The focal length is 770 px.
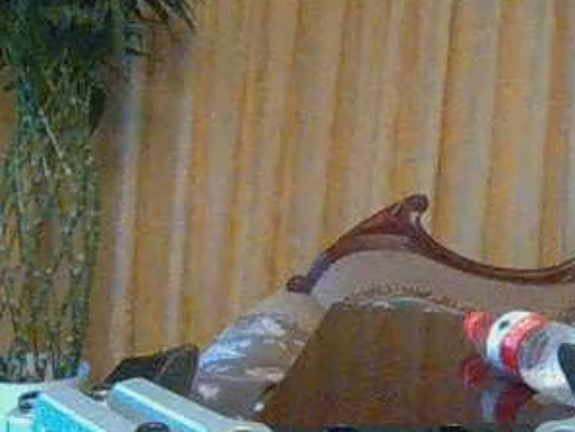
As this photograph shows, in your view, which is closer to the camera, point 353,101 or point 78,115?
point 78,115

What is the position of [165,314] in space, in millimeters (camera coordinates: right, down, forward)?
(-428, 349, 2763)

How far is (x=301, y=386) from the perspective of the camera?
2.110 feet

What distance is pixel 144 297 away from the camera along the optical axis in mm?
2774

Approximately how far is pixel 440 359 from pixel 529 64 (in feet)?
6.518

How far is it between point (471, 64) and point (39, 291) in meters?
1.548

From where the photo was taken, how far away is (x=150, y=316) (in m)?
2.776

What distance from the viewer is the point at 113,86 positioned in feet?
8.963

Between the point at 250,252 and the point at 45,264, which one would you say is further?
the point at 250,252

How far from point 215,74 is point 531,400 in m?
2.199

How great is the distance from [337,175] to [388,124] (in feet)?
0.807

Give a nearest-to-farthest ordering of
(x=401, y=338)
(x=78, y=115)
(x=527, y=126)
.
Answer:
(x=401, y=338) → (x=78, y=115) → (x=527, y=126)

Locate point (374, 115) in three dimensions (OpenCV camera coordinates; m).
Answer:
(0.302, -0.347, 2.598)

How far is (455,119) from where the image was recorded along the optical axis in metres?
2.554

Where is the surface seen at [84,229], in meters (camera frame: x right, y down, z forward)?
(-0.573, 0.036, 2.212)

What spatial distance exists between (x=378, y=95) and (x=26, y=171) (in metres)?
1.164

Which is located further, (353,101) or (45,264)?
(353,101)

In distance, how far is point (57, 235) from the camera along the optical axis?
2.247 meters

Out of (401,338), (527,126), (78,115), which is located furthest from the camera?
(527,126)

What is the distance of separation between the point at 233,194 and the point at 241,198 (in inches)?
1.21

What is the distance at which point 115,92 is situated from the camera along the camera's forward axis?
273.5 centimetres

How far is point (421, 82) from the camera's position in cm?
256.2

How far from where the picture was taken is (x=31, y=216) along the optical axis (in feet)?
7.227
